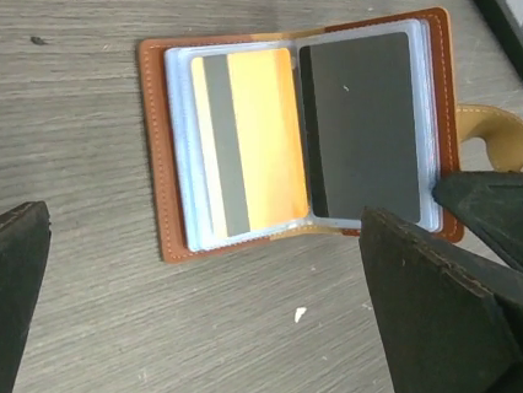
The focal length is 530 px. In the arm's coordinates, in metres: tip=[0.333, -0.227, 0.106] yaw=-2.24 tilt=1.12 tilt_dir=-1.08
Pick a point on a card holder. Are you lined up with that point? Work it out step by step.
Card holder: at (260, 62)
Where the gripper would land if lowered vertically: (66, 211)
Offset right in the picture ≈ 0.084 m
Offset up in the picture ≈ 0.071 m
Picture right, in the arm's axes = (cos(yaw), sin(yaw)) = (cos(-2.24), sin(-2.24)) = (-0.620, -0.784)
Picture up, in the arm's axes = (-sin(yaw), cos(yaw)) = (0.784, -0.620)
Move = offset right × picture right + offset up × picture up = 0.084 × (-0.620, -0.784) + 0.071 × (0.784, -0.620) = (0.004, -0.110) m
Target = tip + move = (0.333, -0.227) + (0.004, -0.110) = (0.337, -0.337) m
Length of the move = √(0.004² + (-0.110)²) = 0.110 m
Lined up (within 0.02 m)? 0.110 ≥ 0.02, so no
